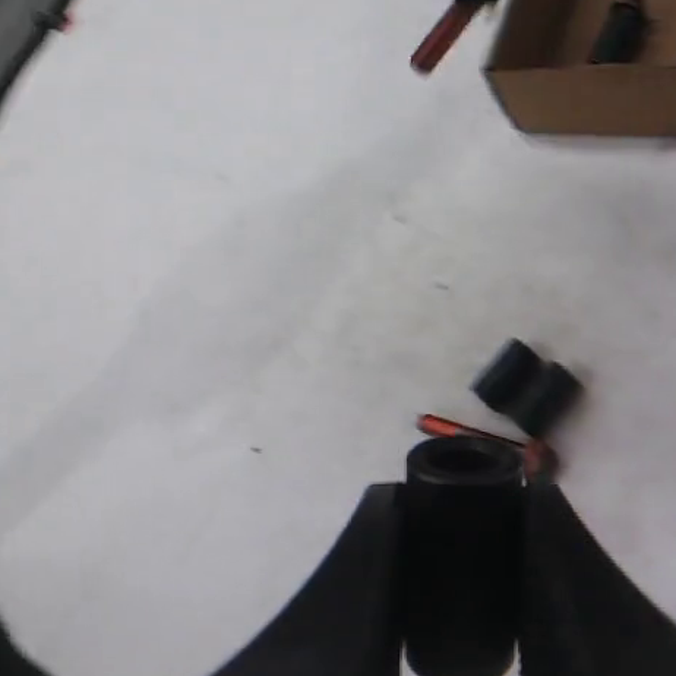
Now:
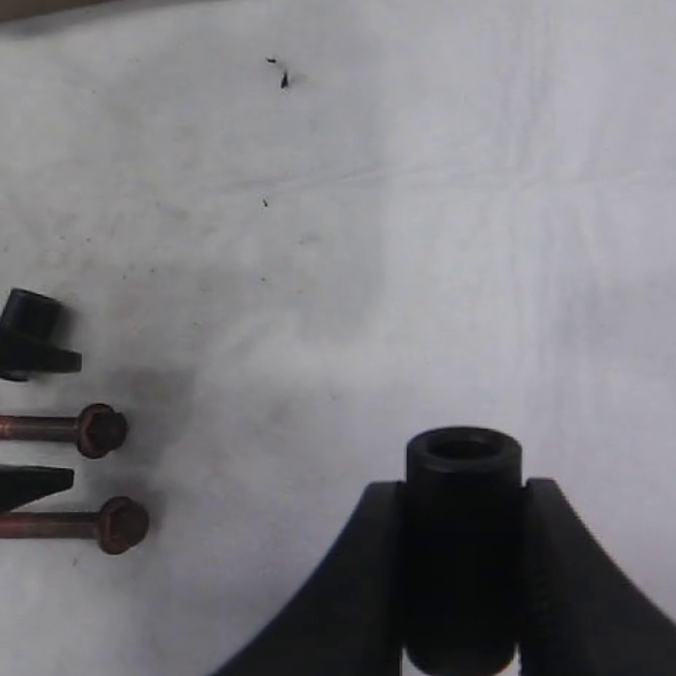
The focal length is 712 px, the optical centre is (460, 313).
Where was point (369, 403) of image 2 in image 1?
[603, 481]
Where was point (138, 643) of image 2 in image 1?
hidden
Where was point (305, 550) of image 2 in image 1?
hidden
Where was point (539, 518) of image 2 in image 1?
on the gripper
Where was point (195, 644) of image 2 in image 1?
hidden
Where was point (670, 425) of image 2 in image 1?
out of view
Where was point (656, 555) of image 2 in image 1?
out of view
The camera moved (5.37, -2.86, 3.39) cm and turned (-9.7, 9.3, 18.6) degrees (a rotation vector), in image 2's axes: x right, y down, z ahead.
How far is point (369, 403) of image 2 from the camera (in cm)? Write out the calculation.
Match in image 1: (603, 481)
Lens distortion: small
Corrected for the turn = (603, 481) rotated by (9.7, -9.3, -18.6) degrees = (510, 323)
Parallax in x = 510 - 369 = 141 px
Pixels from centre = 510 - 460 = 50 px
Depth = (focal length * move right - pixels from centre * move ahead) / parallax = (712 * 5.37 - 50 * 3.39) / 141 = (3823.44 - 169.5) / 141 = 3653.94 / 141 = 25.9 cm
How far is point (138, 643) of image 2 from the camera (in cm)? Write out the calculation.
Match in image 1: hidden, so can't triangulate
Estimated depth ≈ 26.4 cm
